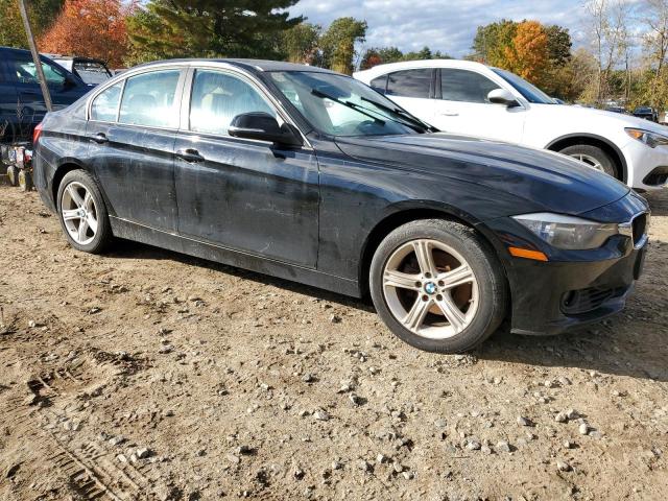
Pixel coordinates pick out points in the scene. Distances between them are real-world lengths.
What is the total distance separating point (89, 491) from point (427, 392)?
1.54 metres

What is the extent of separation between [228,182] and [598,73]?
1493 inches

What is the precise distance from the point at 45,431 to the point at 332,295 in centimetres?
206

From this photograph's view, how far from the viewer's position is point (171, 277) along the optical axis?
4.29 m

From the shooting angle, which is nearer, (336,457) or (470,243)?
(336,457)

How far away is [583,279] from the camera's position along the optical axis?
9.30ft

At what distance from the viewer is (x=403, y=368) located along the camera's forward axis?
2.97 metres

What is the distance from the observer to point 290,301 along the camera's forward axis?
3852 millimetres

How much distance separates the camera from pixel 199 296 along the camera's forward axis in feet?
12.8

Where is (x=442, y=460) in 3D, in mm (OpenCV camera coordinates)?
(436, 848, 2250)

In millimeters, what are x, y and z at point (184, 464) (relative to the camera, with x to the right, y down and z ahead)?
(-584, 836, 2176)

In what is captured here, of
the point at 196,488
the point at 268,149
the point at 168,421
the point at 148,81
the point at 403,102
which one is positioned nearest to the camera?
the point at 196,488

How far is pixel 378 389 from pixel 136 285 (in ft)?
7.20

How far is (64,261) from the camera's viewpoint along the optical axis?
181 inches

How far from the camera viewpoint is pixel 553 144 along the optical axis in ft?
22.9

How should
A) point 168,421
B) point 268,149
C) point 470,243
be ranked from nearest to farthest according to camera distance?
point 168,421
point 470,243
point 268,149

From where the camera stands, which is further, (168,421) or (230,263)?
(230,263)

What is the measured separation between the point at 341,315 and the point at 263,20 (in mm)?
28612

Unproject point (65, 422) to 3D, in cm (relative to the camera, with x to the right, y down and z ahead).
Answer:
(-117, 75, 243)

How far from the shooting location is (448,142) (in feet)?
11.8

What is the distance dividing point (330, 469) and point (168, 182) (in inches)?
99.2

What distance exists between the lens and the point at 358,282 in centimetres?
331
